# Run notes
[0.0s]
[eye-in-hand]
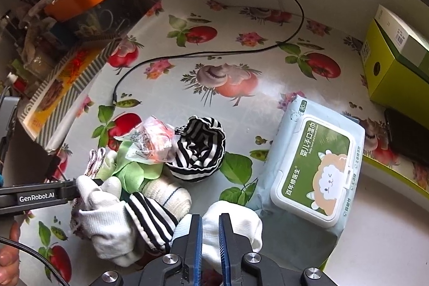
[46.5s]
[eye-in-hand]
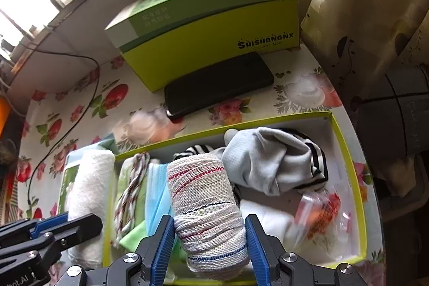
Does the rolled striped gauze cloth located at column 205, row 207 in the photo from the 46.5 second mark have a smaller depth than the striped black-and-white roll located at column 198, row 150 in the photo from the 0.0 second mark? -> yes
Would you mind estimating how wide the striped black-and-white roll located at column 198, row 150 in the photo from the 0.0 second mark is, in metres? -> 0.054
